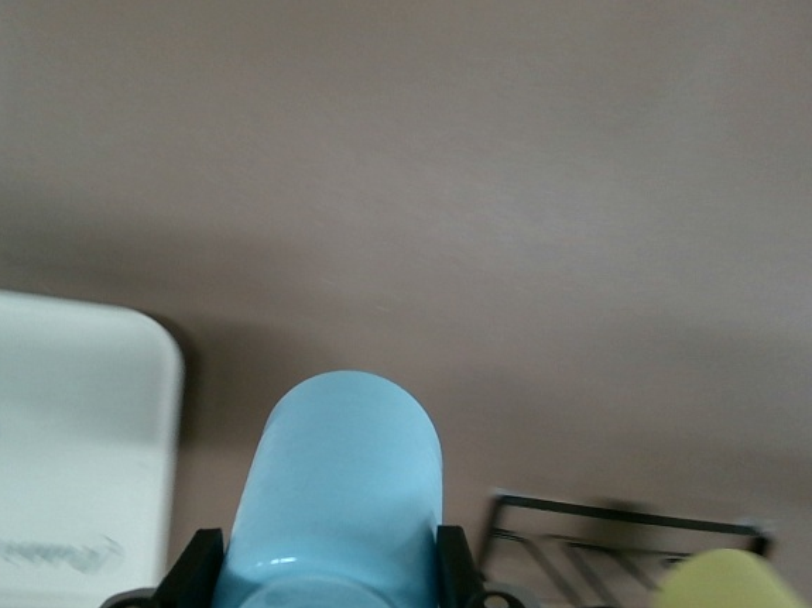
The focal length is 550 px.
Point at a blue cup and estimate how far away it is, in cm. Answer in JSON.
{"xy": [326, 593], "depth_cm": 12.0}
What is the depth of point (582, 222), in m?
0.361
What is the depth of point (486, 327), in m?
0.368
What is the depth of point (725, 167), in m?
0.366
